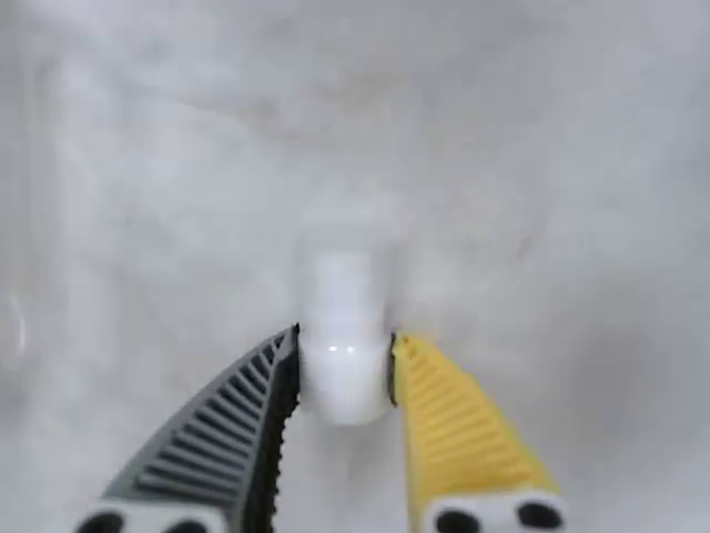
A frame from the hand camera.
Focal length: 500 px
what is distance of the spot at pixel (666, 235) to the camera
11.6 centimeters
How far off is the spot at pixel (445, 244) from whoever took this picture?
11.8 centimeters
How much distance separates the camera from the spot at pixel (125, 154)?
10.8 centimeters
